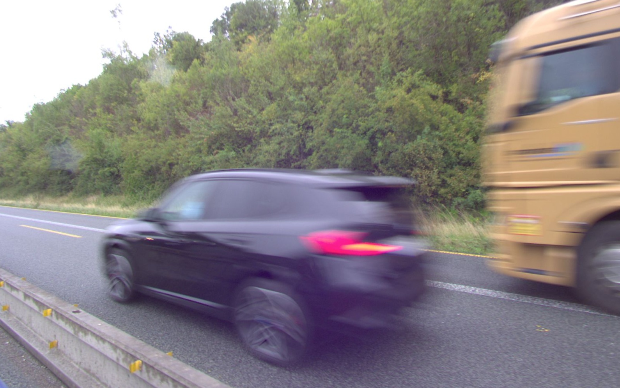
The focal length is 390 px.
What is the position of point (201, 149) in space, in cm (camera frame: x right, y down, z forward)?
(-538, -215, 1906)

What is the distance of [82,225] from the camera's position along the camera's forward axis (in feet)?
48.7

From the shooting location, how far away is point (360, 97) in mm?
15179

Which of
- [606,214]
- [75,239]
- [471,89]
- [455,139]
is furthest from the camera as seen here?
[471,89]

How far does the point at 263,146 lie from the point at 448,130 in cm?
986

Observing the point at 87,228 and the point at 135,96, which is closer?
the point at 87,228

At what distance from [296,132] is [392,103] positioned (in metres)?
4.14

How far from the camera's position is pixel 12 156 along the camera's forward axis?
49229mm

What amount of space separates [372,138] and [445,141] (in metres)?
3.26

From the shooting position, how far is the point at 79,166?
96.3 ft

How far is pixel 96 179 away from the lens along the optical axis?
28232mm

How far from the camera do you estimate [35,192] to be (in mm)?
36695

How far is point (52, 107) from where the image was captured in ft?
160

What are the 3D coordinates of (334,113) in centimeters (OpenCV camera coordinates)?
(88, -280, 1394)

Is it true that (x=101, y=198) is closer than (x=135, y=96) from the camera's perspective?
Yes

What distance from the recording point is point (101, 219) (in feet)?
57.0

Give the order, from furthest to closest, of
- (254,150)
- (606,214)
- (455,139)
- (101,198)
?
1. (101,198)
2. (254,150)
3. (455,139)
4. (606,214)

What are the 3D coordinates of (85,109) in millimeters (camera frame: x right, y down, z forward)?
(-26003, -9529, 43726)

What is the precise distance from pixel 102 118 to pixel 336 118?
1191 inches

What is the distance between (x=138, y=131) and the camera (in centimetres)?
3083

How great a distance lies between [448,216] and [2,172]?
177 ft

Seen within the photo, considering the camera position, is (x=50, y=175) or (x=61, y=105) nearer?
(x=50, y=175)

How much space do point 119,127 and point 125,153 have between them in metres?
12.3
